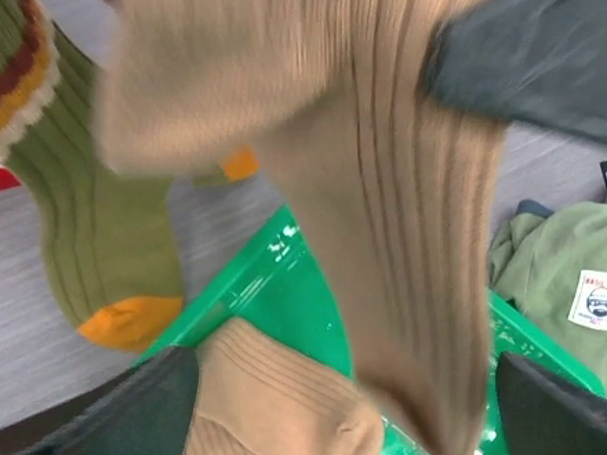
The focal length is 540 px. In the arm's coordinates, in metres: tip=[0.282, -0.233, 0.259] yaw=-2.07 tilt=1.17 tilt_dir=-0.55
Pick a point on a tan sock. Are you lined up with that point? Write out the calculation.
Tan sock: at (297, 412)
Where the gripper would land if lowered vertically: (301, 418)
Gap right in the image ≈ -0.004 m
Gap up in the image ≈ 0.003 m
Image right, in the arm's axes = (cos(yaw), sin(yaw)) = (cos(-2.07), sin(-2.07)) = (-0.479, -0.878)
Image up, in the arm's axes = (-sin(yaw), cos(yaw)) = (0.878, -0.479)
Move = gap right × image right + gap up × image up = -0.004 × (-0.479, -0.878) + 0.003 × (0.878, -0.479) = (0.005, 0.002) m
New position = tip + move = (0.282, -0.233) + (0.005, 0.002) = (0.287, -0.231) m
Length of the move = √(0.005² + 0.002²) = 0.005 m
Lined up (within 0.02 m)? 0.005 < 0.02, so yes
